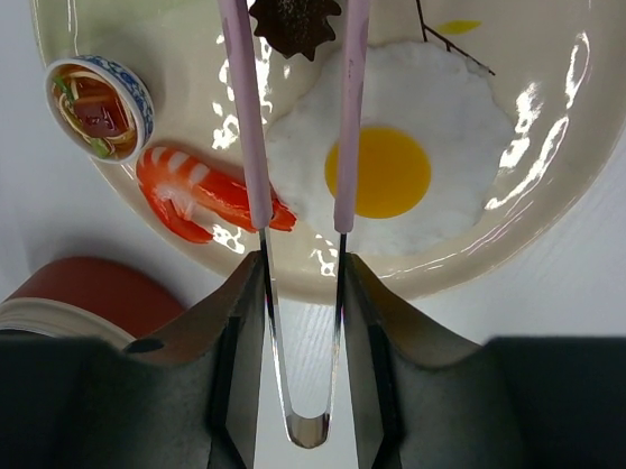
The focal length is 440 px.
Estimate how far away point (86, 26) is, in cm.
16.4
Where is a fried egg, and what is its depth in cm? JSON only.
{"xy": [435, 135], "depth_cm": 15.3}
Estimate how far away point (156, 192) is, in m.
0.195
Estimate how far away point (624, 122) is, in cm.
14.2
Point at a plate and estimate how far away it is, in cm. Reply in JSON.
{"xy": [563, 20], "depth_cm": 13.0}
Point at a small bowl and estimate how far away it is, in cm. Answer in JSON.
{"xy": [117, 75], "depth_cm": 15.2}
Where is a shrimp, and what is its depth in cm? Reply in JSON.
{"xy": [176, 183], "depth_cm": 18.4}
